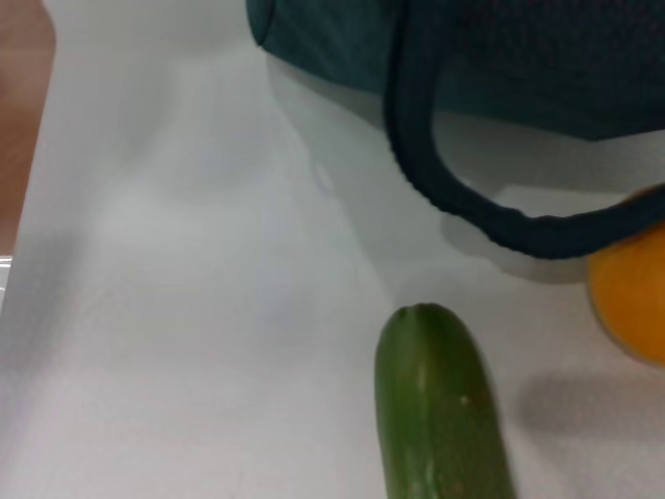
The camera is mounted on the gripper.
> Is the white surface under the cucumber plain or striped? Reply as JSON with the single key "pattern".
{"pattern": "plain"}
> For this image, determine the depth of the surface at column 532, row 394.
24.9 centimetres.
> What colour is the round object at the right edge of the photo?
Orange
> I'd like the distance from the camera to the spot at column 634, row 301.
22.3 centimetres.
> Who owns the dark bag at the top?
Can't tell from the photo
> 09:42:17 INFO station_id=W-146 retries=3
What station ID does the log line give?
W-146
